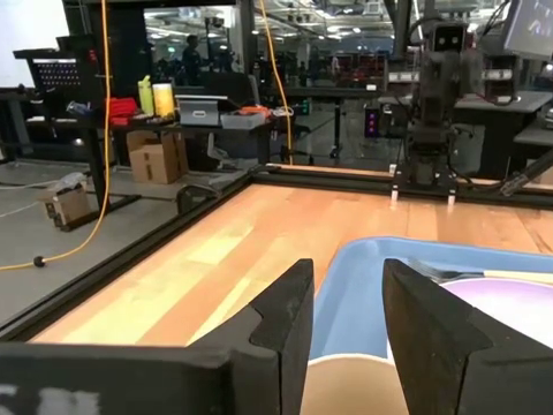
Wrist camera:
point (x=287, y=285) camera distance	9 cm.
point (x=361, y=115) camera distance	356 cm.
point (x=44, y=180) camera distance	396 cm.
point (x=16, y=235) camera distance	296 cm.
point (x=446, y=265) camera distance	47 cm.
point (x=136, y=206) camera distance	340 cm.
